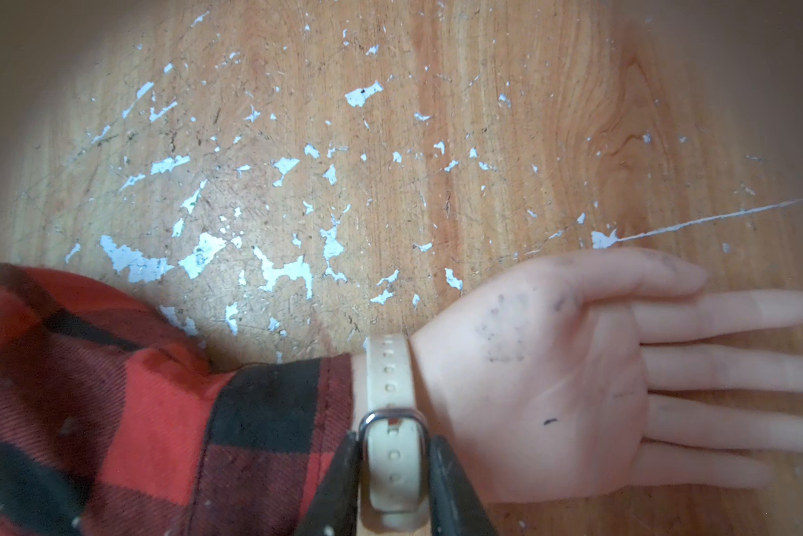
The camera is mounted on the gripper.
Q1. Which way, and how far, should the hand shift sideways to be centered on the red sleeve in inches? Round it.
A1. 3 inches to the left or so.

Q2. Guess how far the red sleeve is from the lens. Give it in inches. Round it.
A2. Looks like 3 inches.

